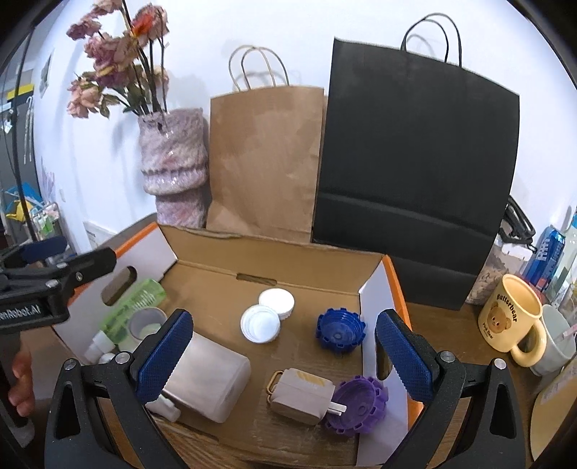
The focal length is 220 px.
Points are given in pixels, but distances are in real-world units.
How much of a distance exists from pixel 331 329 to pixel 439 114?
0.260 meters

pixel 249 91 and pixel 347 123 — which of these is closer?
pixel 347 123

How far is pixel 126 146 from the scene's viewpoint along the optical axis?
1.519 ft

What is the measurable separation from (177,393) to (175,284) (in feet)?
0.594

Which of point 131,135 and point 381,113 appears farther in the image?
point 131,135

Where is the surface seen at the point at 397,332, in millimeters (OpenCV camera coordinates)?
(49, 38, 83)

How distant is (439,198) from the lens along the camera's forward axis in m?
0.206

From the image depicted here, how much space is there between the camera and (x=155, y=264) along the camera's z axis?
0.275 meters

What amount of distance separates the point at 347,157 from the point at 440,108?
12.9 cm

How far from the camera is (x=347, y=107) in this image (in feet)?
0.659

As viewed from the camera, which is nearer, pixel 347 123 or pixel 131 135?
pixel 347 123

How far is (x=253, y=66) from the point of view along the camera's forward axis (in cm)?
28.5

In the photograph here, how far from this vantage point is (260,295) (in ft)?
0.904

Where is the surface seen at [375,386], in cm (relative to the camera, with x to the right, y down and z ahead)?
(6.8, 10.6, 13.1)

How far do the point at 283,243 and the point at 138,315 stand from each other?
0.183m

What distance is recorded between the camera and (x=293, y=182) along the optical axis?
30.0 centimetres

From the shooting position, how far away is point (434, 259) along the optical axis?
23.7 centimetres
